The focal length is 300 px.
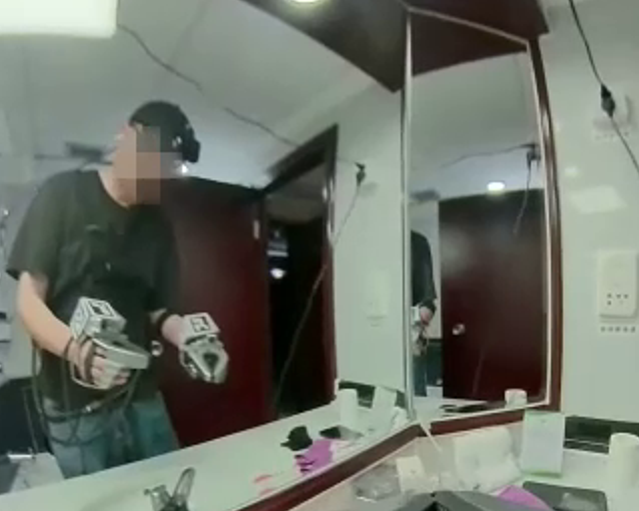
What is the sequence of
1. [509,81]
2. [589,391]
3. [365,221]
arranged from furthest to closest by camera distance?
[365,221], [509,81], [589,391]

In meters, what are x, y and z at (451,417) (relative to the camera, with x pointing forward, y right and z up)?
(0.518, 0.258, -0.333)

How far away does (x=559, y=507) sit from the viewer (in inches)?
10.73

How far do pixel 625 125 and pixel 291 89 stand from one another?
1284mm

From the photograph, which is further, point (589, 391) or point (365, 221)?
point (365, 221)

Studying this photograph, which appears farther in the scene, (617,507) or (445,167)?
(445,167)

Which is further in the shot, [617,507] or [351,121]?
[351,121]

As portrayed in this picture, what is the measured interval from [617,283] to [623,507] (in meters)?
0.482

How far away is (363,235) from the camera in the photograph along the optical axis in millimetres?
1117

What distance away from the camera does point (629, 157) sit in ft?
1.529

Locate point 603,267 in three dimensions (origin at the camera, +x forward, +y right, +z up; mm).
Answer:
(480, 613, 12)

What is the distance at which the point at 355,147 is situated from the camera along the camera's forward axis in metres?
1.226

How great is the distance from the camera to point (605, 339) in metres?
0.448

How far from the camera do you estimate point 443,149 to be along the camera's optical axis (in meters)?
0.959

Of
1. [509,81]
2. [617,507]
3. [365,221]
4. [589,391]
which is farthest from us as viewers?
[365,221]

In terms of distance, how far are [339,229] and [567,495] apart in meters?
1.123

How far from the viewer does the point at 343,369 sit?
1.130 metres

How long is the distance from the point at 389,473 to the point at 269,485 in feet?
0.976

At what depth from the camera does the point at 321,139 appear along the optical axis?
4.652 feet

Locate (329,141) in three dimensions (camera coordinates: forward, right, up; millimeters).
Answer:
(1372, 27, 496)

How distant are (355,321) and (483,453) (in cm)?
69.3

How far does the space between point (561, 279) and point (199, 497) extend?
0.961 meters

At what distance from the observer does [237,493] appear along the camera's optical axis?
53.4cm
